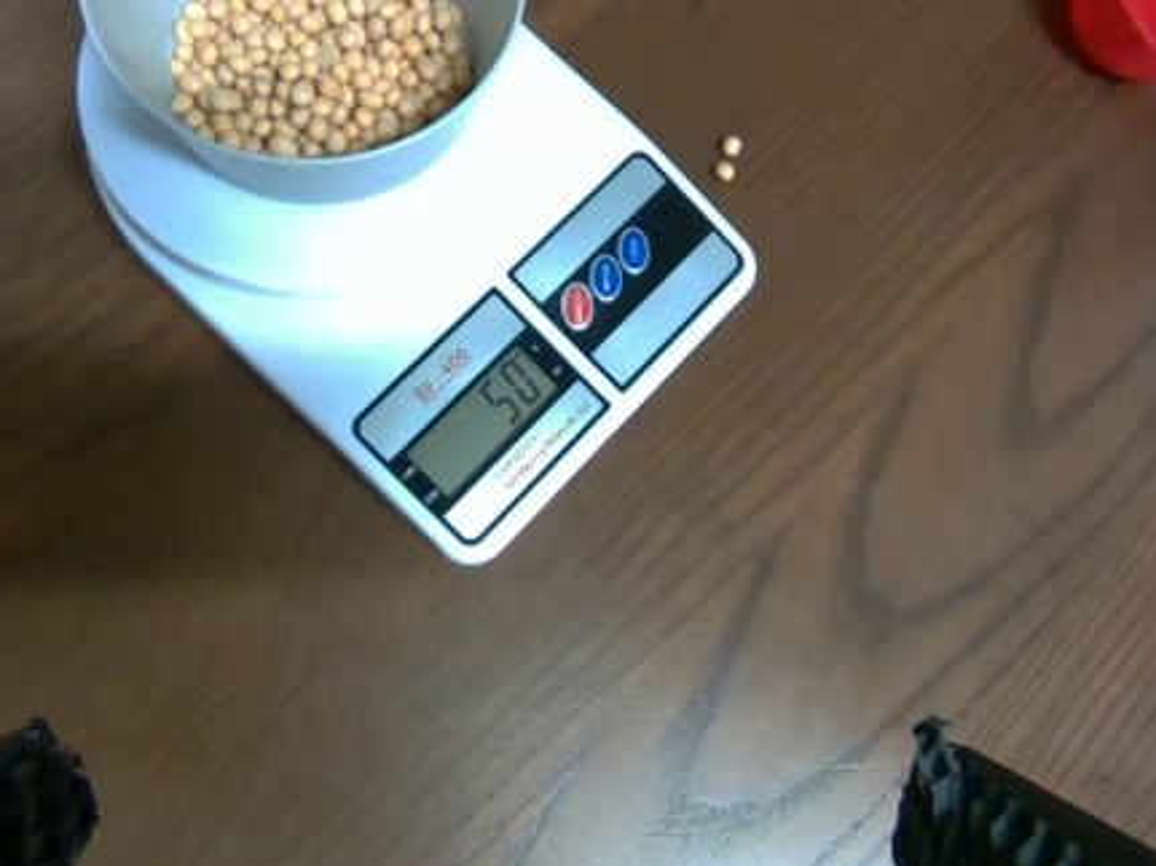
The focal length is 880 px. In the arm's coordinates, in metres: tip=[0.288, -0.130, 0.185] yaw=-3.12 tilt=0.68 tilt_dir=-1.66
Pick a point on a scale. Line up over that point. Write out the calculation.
Scale: pixel (473, 309)
Spot straight below the gripper: (443, 714)
Error right in the image ≈ 0.007 m
Error up in the image ≈ 0.129 m
Image right, in the arm's axes = (cos(yaw), sin(yaw)) = (cos(-3.12), sin(-3.12)) = (-1.000, -0.022)
Image up, in the arm's axes = (-sin(yaw), cos(yaw)) = (0.022, -1.000)
Move = error right × image right + error up × image up = 0.007 × (-1.000, -0.022) + 0.129 × (0.022, -1.000) = (-0.004, -0.129) m
Target = tip + move = (0.288, -0.130) + (-0.004, -0.129) = (0.284, -0.259) m
Distance to move = √((-0.004)² + (-0.129)²) = 0.129 m
Lined up before moving (within 0.02 m)? 0.129 ≥ 0.02, so no
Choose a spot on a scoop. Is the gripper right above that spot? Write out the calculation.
Scoop: pixel (1151, 38)
Spot straight below the gripper: (443, 714)
Error right in the image ≈ 0.261 m
Error up in the image ≈ 0.247 m
Image right, in the arm's axes = (cos(yaw), sin(yaw)) = (cos(-3.12), sin(-3.12)) = (-1.000, -0.022)
Image up, in the arm's axes = (-sin(yaw), cos(yaw)) = (0.022, -1.000)
Move = error right × image right + error up × image up = 0.261 × (-1.000, -0.022) + 0.247 × (0.022, -1.000) = (-0.256, -0.253) m
Target = tip + move = (0.288, -0.130) + (-0.256, -0.253) = (0.032, -0.383) m
Distance to move = √((-0.256)² + (-0.253)²) = 0.360 m
Lined up (within 0.02 m)? 0.360 ≥ 0.02, so no
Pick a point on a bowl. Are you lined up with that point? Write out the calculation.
Bowl: pixel (138, 38)
Spot straight below the gripper: (443, 714)
Error right in the image ≈ -0.091 m
Error up in the image ≈ 0.186 m
Image right, in the arm's axes = (cos(yaw), sin(yaw)) = (cos(-3.12), sin(-3.12)) = (-1.000, -0.022)
Image up, in the arm's axes = (-sin(yaw), cos(yaw)) = (0.022, -1.000)
Move = error right × image right + error up × image up = -0.091 × (-1.000, -0.022) + 0.186 × (0.022, -1.000) = (0.095, -0.184) m
Target = tip + move = (0.288, -0.130) + (0.095, -0.184) = (0.383, -0.314) m
Distance to move = √(0.095² + (-0.184)²) = 0.207 m
Lined up (within 0.02 m)? 0.207 ≥ 0.02, so no
